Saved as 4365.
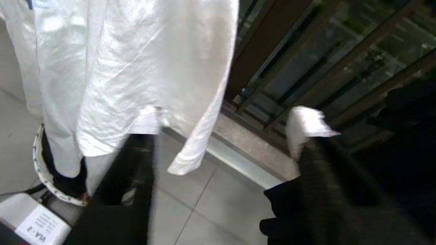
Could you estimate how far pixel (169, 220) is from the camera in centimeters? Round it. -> 119
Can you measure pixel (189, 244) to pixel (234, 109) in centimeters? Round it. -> 56
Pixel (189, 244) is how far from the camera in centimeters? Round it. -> 116
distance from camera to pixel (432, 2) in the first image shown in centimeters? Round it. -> 63
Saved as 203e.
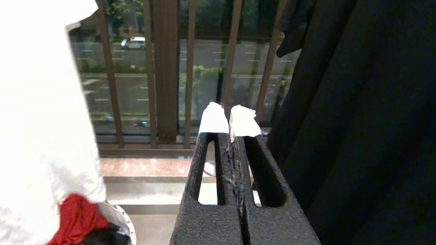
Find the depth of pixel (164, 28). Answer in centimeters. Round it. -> 86
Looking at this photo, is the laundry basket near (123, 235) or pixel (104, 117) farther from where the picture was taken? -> pixel (104, 117)
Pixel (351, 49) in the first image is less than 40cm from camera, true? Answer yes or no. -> No.
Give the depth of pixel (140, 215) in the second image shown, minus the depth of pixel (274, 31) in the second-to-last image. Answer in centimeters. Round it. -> 42
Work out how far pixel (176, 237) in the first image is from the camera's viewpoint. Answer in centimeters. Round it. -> 117
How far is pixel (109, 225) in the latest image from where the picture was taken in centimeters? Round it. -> 88
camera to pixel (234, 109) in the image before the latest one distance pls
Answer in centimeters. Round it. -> 114
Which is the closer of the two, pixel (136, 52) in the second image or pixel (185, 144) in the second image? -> pixel (136, 52) in the second image
